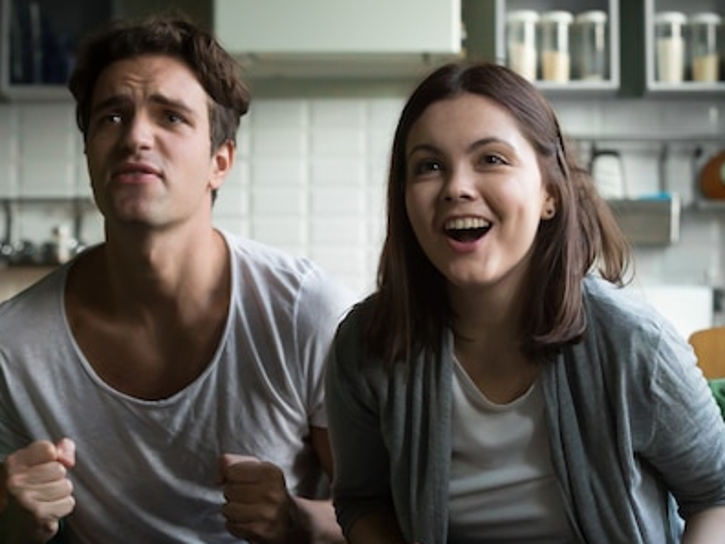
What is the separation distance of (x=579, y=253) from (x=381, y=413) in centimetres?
29

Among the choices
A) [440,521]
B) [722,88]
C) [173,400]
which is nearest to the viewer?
[440,521]

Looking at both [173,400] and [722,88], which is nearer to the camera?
[173,400]

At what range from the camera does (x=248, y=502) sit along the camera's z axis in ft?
5.51

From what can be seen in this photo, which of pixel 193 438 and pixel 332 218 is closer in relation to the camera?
pixel 193 438

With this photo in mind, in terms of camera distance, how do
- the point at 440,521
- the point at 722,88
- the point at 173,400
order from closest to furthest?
the point at 440,521, the point at 173,400, the point at 722,88

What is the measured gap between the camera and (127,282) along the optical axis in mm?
1952

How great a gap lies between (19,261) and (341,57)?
1.38 meters

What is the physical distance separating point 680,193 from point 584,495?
3741 millimetres

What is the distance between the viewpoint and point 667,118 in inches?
202

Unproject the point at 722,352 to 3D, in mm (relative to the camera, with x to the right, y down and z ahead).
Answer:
(781, 175, 3045)

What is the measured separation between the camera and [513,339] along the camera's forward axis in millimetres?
1614

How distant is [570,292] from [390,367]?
219mm

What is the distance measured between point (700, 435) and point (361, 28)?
11.5ft

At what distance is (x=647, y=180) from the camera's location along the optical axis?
5.11 metres

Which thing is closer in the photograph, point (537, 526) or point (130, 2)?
point (537, 526)

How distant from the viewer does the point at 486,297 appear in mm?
1627

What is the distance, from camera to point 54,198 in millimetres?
5224

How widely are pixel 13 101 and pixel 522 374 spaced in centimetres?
406

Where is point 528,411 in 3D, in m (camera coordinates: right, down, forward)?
(0.18, 0.16, 1.57)

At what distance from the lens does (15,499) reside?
1669mm

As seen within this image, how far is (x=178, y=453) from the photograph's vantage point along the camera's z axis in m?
1.86

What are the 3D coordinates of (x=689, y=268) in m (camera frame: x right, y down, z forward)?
(1.18, -0.01, 5.08)
